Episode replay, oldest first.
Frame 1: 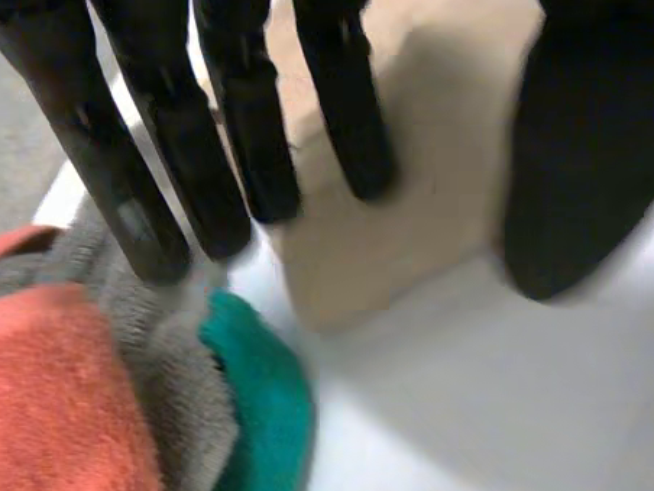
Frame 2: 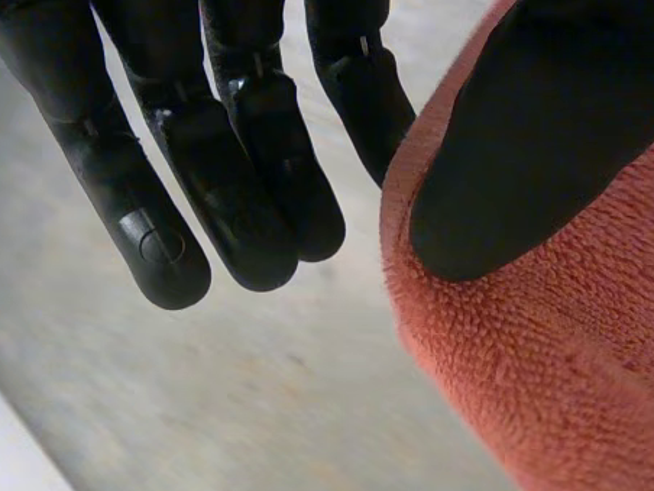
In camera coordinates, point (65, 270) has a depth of 84.4 cm.
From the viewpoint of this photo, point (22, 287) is 87.4 cm away.
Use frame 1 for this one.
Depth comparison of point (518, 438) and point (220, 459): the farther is point (220, 459).
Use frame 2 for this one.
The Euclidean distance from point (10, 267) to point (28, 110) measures 32.1 cm.
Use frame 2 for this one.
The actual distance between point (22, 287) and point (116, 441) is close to 33.6 cm.
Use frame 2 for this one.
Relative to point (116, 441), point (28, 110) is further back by 37.0 cm.
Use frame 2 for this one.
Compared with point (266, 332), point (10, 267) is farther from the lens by 25.7 cm.
